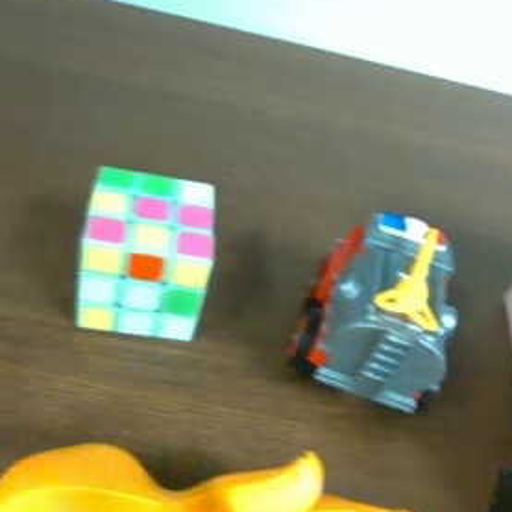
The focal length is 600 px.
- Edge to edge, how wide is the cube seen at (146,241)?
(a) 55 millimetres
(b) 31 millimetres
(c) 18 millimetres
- (a) 55 millimetres
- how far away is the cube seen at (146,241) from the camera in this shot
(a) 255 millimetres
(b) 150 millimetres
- (a) 255 millimetres
